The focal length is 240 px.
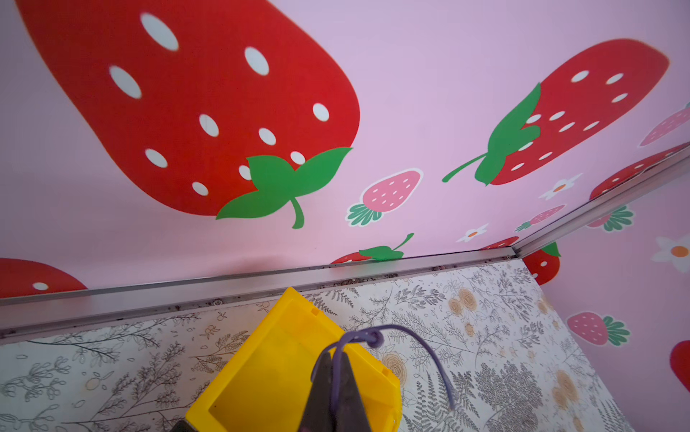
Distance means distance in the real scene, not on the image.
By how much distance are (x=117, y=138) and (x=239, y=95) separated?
0.077 m

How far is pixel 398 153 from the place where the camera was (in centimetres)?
22.7

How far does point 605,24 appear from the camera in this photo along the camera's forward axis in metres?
0.177

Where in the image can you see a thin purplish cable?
(373, 337)

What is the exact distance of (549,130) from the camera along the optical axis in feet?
0.870

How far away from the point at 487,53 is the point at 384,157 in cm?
9.9

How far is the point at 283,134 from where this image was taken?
0.580 ft

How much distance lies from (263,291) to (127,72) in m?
0.254

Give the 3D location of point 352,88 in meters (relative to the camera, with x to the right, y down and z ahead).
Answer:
(0.012, -0.087, 0.162)

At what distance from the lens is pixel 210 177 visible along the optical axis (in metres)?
0.189

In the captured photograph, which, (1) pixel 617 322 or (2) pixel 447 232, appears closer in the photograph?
(2) pixel 447 232

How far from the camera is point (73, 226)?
187 millimetres

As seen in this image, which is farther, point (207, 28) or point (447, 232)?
point (447, 232)

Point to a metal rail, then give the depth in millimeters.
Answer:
(261, 284), 328 millimeters

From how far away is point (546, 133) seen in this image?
269mm

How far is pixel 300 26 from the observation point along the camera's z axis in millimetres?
127

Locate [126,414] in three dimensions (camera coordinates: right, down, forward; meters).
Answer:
(-0.182, 0.153, 0.210)

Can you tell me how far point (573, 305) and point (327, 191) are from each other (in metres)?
0.680

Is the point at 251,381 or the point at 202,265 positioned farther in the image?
the point at 202,265

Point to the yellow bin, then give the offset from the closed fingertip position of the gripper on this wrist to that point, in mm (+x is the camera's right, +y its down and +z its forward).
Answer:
(268, 366), offset (-71, 93, 172)
